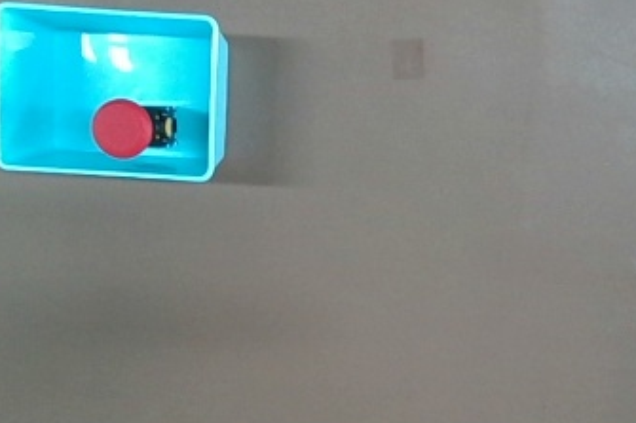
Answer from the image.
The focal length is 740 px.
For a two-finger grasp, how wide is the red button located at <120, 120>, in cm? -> 3.7
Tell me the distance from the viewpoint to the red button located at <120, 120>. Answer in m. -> 0.472
